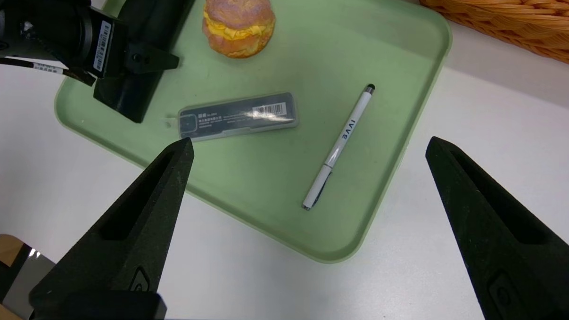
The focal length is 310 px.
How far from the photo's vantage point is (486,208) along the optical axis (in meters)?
0.08

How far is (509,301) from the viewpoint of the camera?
0.236ft

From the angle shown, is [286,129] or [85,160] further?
[85,160]

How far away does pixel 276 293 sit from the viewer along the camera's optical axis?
0.30 meters

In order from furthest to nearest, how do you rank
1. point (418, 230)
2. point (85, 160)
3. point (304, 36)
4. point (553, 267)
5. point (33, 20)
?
point (85, 160), point (304, 36), point (418, 230), point (33, 20), point (553, 267)

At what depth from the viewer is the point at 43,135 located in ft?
1.21

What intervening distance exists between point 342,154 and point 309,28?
0.14 metres

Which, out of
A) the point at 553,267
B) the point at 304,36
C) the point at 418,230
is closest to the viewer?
the point at 553,267

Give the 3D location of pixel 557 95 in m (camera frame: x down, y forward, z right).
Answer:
(-0.059, 0.282, 0.253)

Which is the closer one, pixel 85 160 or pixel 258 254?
pixel 258 254

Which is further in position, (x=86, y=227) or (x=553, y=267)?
(x=86, y=227)

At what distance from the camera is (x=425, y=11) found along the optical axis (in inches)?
11.97

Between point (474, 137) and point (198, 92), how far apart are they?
0.937 feet

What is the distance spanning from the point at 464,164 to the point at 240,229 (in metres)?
0.24

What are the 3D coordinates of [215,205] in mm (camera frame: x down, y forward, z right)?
(47, 316, -72)

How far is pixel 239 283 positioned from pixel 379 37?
287 millimetres

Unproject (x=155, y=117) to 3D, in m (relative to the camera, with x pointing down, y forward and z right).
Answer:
(-0.048, 0.344, -0.145)

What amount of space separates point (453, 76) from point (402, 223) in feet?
0.50

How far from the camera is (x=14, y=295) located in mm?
454

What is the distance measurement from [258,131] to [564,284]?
10.71 inches

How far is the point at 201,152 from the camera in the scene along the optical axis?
329 mm

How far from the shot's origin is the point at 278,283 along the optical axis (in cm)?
29.8

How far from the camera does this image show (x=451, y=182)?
0.334ft
